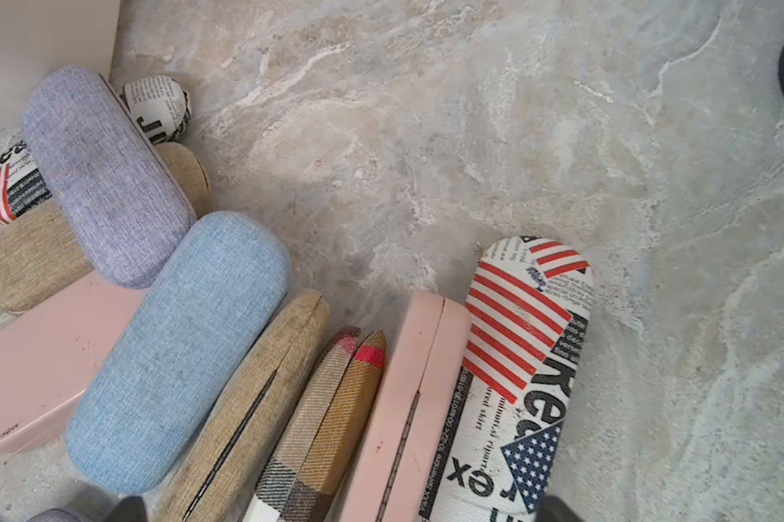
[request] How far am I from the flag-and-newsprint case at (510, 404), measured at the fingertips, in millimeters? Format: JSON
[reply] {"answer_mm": 165}
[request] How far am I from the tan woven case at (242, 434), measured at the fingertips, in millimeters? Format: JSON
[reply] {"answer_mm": 150}
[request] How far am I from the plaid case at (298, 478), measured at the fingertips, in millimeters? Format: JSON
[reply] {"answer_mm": 138}
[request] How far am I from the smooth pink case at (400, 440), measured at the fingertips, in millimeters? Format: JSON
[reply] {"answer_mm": 120}
